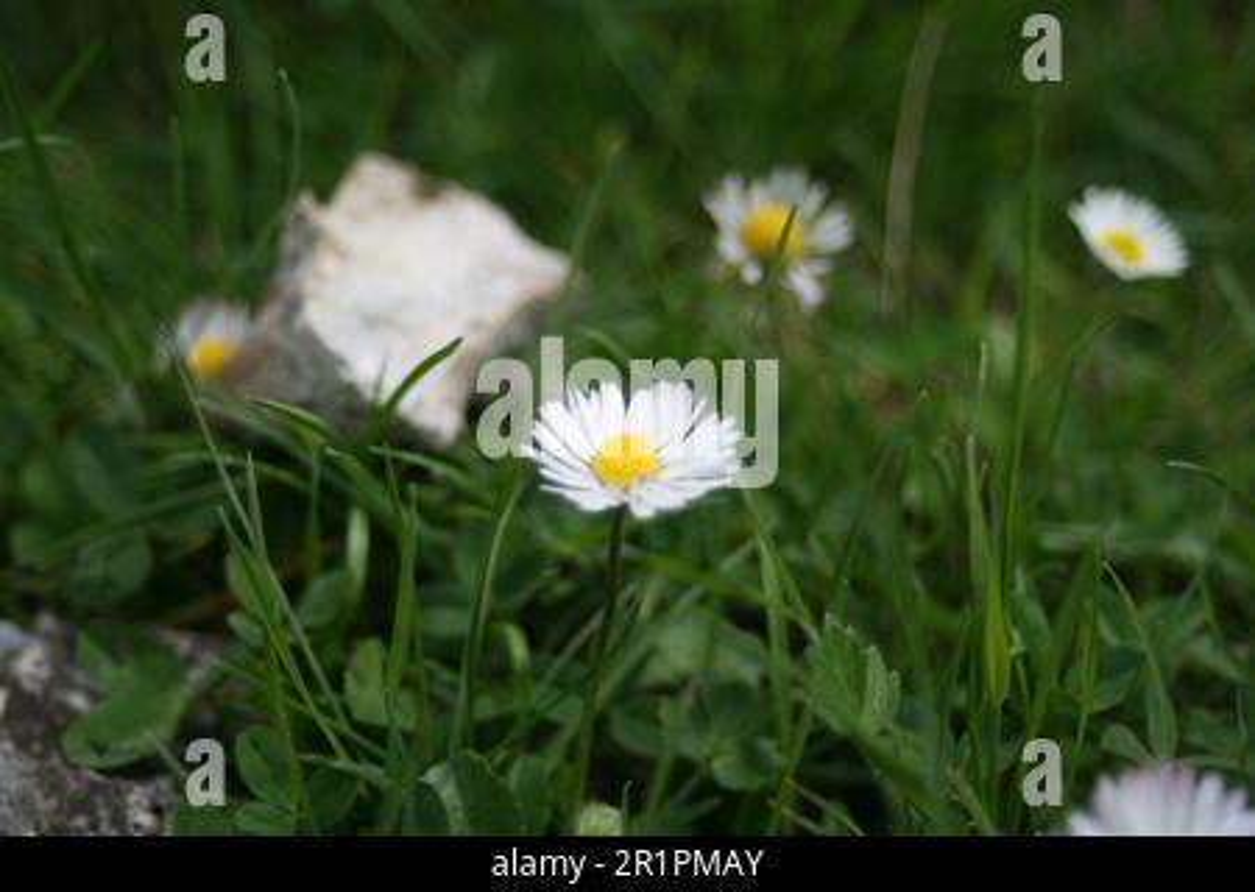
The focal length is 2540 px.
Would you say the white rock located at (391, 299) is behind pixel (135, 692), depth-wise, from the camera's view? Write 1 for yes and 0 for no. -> 1
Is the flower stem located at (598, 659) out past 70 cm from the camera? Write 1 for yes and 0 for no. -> 0
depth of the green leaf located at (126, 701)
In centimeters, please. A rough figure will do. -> Approximately 29 cm.
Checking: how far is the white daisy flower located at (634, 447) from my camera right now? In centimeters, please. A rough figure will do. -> About 27 cm.
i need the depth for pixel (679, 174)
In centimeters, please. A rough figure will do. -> I'd estimate 39 cm.
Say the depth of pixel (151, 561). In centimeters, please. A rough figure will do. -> Roughly 31 cm from the viewpoint.
